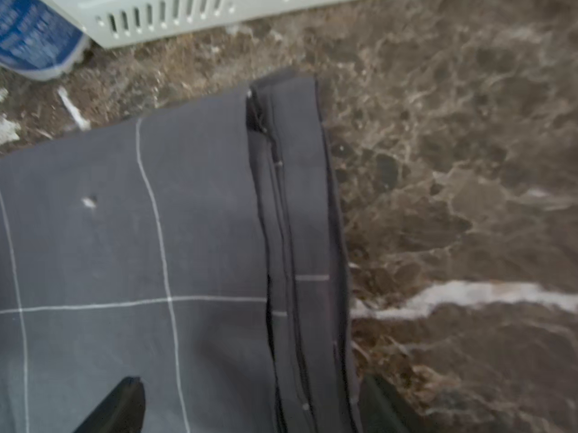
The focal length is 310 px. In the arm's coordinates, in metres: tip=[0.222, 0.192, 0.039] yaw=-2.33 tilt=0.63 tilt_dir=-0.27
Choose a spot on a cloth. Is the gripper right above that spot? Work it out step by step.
Cloth: pixel (250, 419)
Spot straight below the gripper: (263, 375)
Gap right in the picture: about -0.006 m
Gap up in the picture: about -0.015 m
Picture right, in the arm's axes = (cos(yaw), sin(yaw)) = (cos(-2.33), sin(-2.33)) = (-0.688, -0.725)
Picture up, in the arm's axes = (-sin(yaw), cos(yaw)) = (0.725, -0.688)
Move = gap right * picture right + gap up * picture up = -0.006 * (-0.688, -0.725) + (-0.015) * (0.725, -0.688) = (-0.007, 0.015) m
Goal = tip + move = (0.222, 0.192) + (-0.007, 0.015) = (0.215, 0.207) m
Distance to move = sqrt((-0.007)^2 + 0.015^2) = 0.017 m
Lined up (within 0.02 m)? 0.017 < 0.02, so yes
